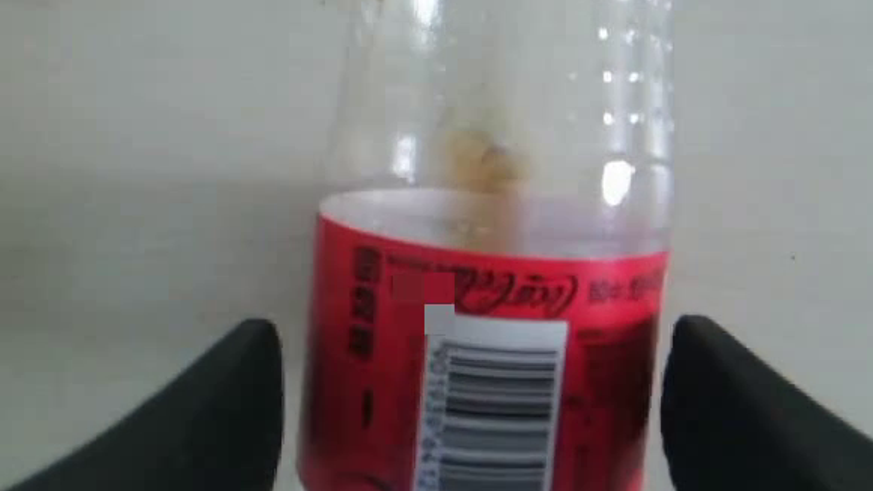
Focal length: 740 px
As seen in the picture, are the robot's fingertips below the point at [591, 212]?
Yes.
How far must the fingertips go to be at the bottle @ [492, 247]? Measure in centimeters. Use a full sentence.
The separation between the fingertips and the bottle @ [492, 247] measures 3.0 cm.
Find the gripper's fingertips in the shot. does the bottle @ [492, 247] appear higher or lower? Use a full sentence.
In the shot, the bottle @ [492, 247] appears higher than the gripper's fingertips.
